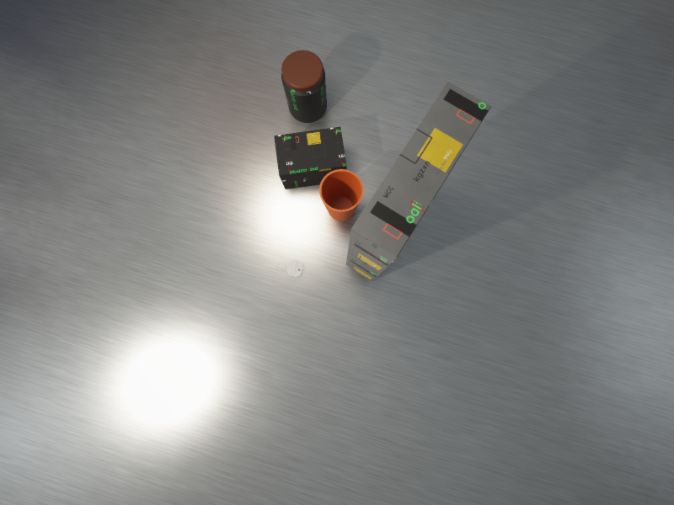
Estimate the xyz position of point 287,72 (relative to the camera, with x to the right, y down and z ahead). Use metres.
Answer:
(-0.078, -0.286, 0.619)

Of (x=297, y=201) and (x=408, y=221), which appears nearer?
(x=408, y=221)

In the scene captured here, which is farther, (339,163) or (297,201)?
(297,201)

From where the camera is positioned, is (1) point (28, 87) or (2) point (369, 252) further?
(1) point (28, 87)

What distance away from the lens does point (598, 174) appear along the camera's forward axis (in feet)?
2.34

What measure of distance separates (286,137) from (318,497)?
591mm

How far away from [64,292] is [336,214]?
0.50 metres

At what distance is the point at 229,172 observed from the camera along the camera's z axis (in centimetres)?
71.7

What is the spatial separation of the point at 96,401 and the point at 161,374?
115 millimetres

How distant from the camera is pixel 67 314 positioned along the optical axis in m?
0.68

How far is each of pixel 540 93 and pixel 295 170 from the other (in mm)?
493

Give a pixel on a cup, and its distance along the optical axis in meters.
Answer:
(341, 194), 0.694 meters

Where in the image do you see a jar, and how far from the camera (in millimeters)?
(304,86), 616 millimeters

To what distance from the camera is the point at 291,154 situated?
0.64m

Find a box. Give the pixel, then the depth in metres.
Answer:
(309,156), 0.642 metres

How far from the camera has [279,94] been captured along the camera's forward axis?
0.74 meters

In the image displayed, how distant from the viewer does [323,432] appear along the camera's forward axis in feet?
2.12

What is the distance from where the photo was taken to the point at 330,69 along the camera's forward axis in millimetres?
747

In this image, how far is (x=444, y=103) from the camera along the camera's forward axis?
415mm

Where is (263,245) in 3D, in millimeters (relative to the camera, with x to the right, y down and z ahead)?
(-132, -13, 696)
